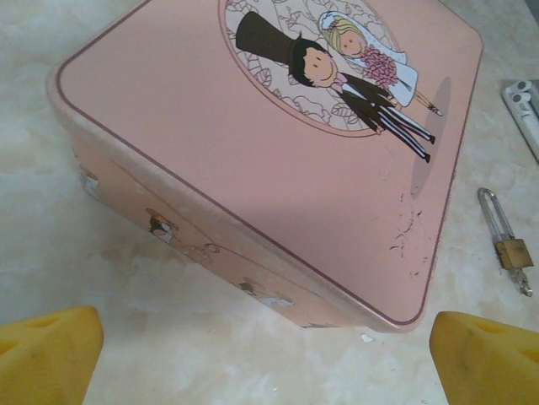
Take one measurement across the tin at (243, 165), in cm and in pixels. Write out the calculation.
Real size ≈ 19.6 cm
Endpoints: (80, 165), (456, 165)
Size in pixels = 456 − 80 = 376 px
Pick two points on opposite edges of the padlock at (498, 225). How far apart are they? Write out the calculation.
Real size ≈ 10.5 cm
Endpoints: (480, 188), (532, 292)
Size in pixels = √((532 − 480)² + (292 − 188)²) = 116 px
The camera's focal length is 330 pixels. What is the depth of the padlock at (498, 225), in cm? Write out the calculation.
Depth = focal length × real size / size in pixels = 330 × 10.5 / 116 = 29.9 cm
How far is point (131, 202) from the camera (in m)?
0.16
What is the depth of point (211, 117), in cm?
13.7
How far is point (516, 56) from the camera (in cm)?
45.8
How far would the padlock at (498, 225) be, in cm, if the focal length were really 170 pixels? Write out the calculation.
Depth = focal length × real size / size in pixels = 170 × 10.5 / 116 = 15.4 cm
